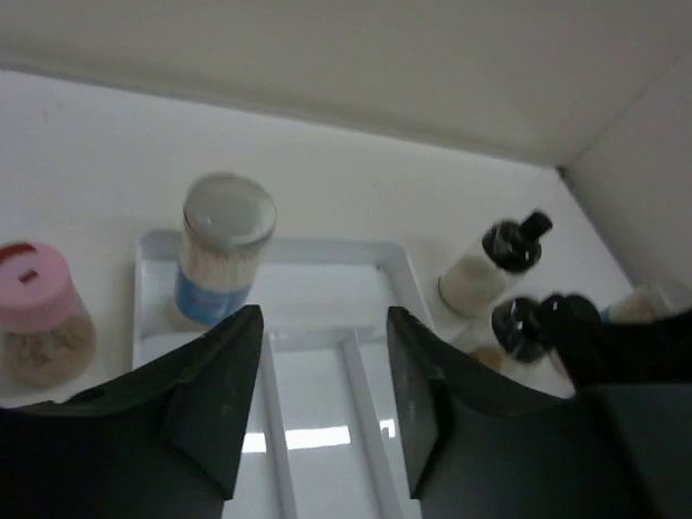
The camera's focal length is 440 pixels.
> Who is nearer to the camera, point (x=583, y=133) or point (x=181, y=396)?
point (x=181, y=396)
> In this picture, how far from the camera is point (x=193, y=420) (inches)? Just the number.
3.3
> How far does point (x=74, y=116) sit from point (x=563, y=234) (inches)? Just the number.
27.3
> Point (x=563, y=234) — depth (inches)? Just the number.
27.5
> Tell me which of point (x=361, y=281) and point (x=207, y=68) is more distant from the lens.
point (x=207, y=68)
